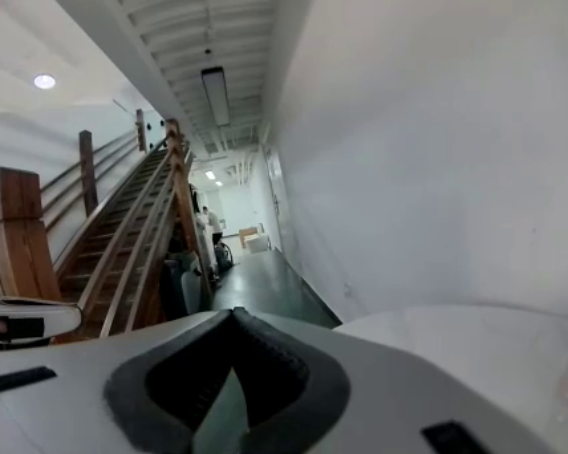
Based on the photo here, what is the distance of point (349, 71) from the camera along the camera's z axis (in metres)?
0.75

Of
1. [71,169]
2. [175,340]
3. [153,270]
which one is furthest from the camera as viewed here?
[71,169]

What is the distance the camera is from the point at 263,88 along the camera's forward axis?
2287 mm

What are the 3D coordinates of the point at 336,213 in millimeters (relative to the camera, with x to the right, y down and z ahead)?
(336, -86, 1299)

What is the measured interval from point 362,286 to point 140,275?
1.49 m

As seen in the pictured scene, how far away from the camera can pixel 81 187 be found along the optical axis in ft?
5.86

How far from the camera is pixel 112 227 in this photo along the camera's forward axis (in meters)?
1.56

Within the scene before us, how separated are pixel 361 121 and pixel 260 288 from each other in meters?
2.23

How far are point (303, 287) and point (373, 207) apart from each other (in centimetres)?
169.4

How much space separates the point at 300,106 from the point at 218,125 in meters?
1.56

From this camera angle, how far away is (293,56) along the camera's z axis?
3.858 ft

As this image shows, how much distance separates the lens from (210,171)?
3.73 meters

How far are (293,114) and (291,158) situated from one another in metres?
0.47

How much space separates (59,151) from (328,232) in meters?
3.22

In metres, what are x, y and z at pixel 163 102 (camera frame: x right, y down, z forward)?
(-1.232, -1.339, 1.639)

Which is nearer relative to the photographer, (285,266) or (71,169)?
(71,169)

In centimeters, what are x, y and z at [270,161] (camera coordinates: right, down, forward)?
(-19.4, -101.7, 301.3)

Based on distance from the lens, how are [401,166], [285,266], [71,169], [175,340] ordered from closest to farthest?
[175,340] → [401,166] → [71,169] → [285,266]

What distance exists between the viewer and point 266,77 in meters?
2.03

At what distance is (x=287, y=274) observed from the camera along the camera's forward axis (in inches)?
114.29

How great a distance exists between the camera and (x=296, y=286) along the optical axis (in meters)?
2.47

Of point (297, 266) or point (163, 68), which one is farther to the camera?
point (297, 266)

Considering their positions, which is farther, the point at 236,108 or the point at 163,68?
the point at 236,108
